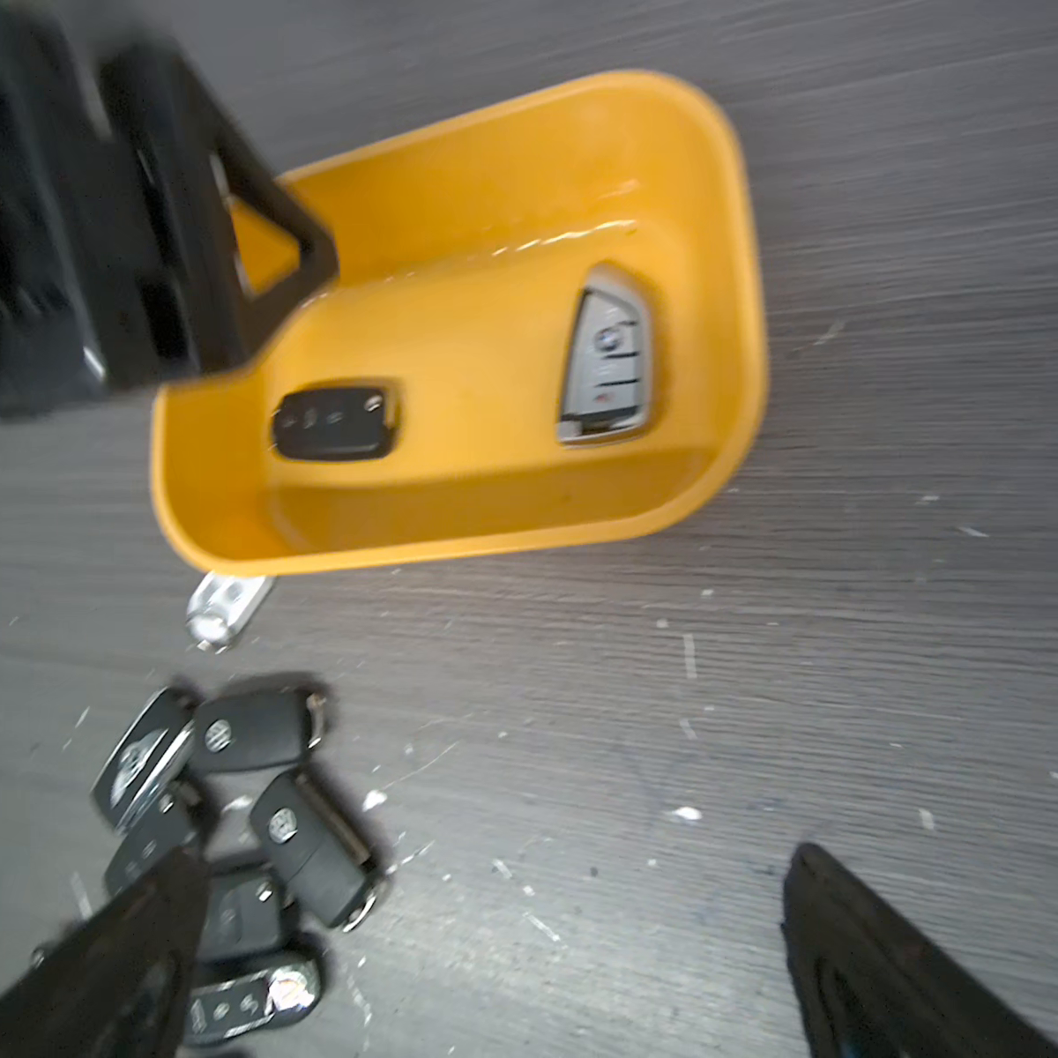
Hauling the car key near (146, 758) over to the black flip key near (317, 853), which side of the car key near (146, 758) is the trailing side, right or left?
Left
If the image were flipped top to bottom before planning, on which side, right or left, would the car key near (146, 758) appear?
Left
